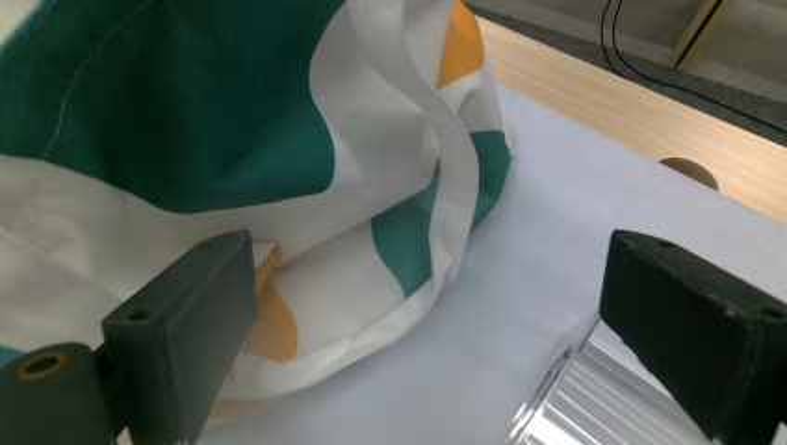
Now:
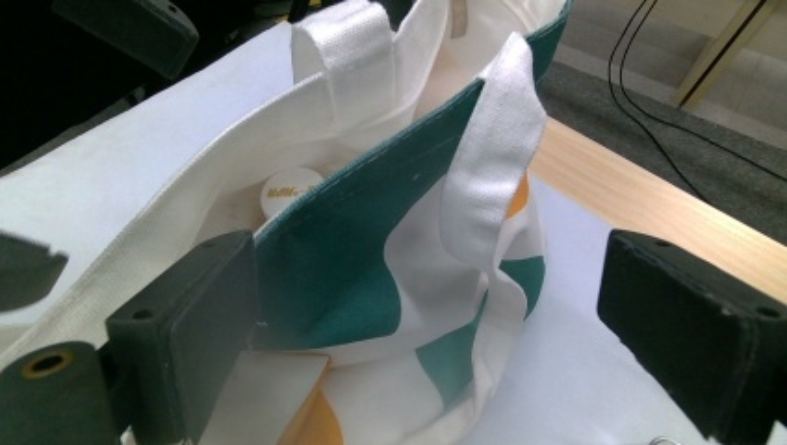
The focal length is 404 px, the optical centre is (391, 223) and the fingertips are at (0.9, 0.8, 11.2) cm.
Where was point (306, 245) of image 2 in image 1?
[198, 30]
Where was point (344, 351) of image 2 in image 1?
[288, 228]
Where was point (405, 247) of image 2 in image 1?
[333, 85]
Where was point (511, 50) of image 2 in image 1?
out of view
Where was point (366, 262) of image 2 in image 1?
[289, 96]
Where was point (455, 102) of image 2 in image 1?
out of view
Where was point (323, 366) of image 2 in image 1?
[270, 251]
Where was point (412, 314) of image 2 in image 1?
[349, 162]
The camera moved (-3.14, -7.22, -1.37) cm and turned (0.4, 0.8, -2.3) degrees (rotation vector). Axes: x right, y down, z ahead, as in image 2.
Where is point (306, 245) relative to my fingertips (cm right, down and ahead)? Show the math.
Match in image 1: (198, 30)
Lens distortion: small
Without the rotation = (198, 30) rotated by (-0.4, -0.8, 2.3) degrees = (200, 24)
Parallax in y = 24 - 245 = -221 px
Pixels from centre = 24 - 223 = -199 px
Depth = (focal length * move down - pixels from centre * move ahead) / parallax = (404 * (-7.22) - (-199) * (-1.37)) / (-221) = (-2916.88 - 272.63) / (-221) = -3189.51 / (-221) = 14.4 cm
Right of the camera = (x - centre x) * depth / focal length = (306 - 391) * 14.4 / 404 = -3.0 cm
Down from the camera = (y - centre y) * depth / focal length = (245 - 223) * 14.4 / 404 = 0.8 cm
From the fingertips = (right, down, depth) - fingertips = (-3.0, 0.8, 14.4) - (0.9, 0.8, 11.2) = (-3.9, 0.0, 3.2) cm
Is that point where the fingertips would close? no
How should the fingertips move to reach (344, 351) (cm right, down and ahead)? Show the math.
Match in image 1: (288, 228)
Lens distortion: small
Without the rotation = (288, 228) rotated by (-0.4, -0.8, 2.3) degrees = (282, 227)
Parallax in y = 227 - 351 = -124 px
Pixels from centre = 227 - 223 = 4 px
Depth = (focal length * move down - pixels from centre * move ahead) / parallax = (404 * (-7.22) - 4 * (-1.37)) / (-124) = (-2916.88 - (-5.48)) / (-124) = -2911.4 / (-124) = 23.5 cm
Right of the camera = (x - centre x) * depth / focal length = (344 - 391) * 23.5 / 404 = -2.7 cm
Down from the camera = (y - centre y) * depth / focal length = (351 - 223) * 23.5 / 404 = 7.4 cm
From the fingertips = (right, down, depth) - fingertips = (-2.7, 7.4, 23.5) - (0.9, 0.8, 11.2) = (-3.6, 6.6, 12.3) cm
Is that point where the fingertips would close? no
